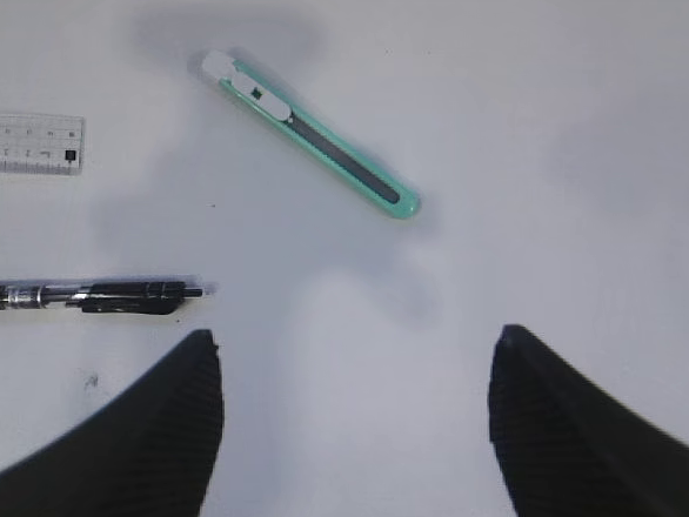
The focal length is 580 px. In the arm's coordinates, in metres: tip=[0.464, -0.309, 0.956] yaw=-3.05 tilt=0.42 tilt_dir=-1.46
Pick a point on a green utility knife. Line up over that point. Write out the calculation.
Green utility knife: pixel (234, 75)
Where the gripper would land: (350, 269)
Gap right in the picture ≈ -0.056 m
Gap up in the picture ≈ 0.097 m
Picture right, in the arm's axes = (cos(yaw), sin(yaw)) = (cos(-3.05), sin(-3.05)) = (-0.996, -0.091)
Picture up, in the arm's axes = (-sin(yaw), cos(yaw)) = (0.091, -0.996)
Move = gap right × picture right + gap up × picture up = -0.056 × (-0.996, -0.091) + 0.097 × (0.091, -0.996) = (0.065, -0.092) m
New position = tip + move = (0.464, -0.309) + (0.065, -0.092) = (0.529, -0.401) m
Distance to move = √(0.065² + (-0.092)²) = 0.113 m
Lined up already (within 0.02 m)? 0.113 ≥ 0.02, so no
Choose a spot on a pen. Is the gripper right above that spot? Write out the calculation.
Pen: pixel (138, 297)
Where the gripper would land: (350, 269)
Gap right in the picture ≈ -0.101 m
Gap up in the picture ≈ -0.011 m
Picture right, in the arm's axes = (cos(yaw), sin(yaw)) = (cos(-3.05), sin(-3.05)) = (-0.996, -0.091)
Picture up, in the arm's axes = (-sin(yaw), cos(yaw)) = (0.091, -0.996)
Move = gap right × picture right + gap up × picture up = -0.101 × (-0.996, -0.091) + (-0.011) × (0.091, -0.996) = (0.100, 0.020) m
New position = tip + move = (0.464, -0.309) + (0.100, 0.020) = (0.564, -0.289) m
Distance to move = √(0.100² + 0.020²) = 0.102 m
Lined up (within 0.02 m)? 0.102 ≥ 0.02, so no
